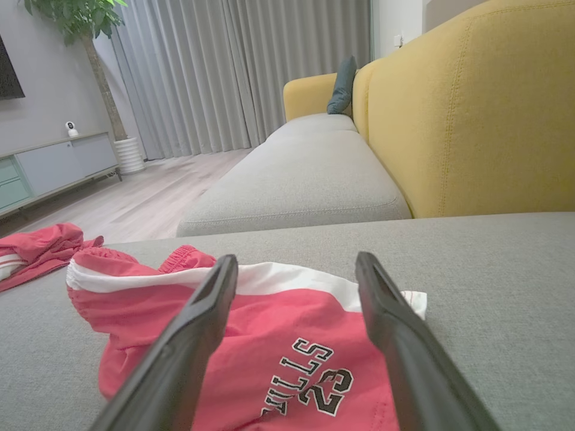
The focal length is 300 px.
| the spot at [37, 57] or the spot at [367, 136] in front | the spot at [367, 136] |
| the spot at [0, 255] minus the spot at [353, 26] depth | -2.94 metres |
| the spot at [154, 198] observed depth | 2.26 metres |
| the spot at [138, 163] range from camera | 3.45 metres |
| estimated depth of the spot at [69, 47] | 3.05 metres |
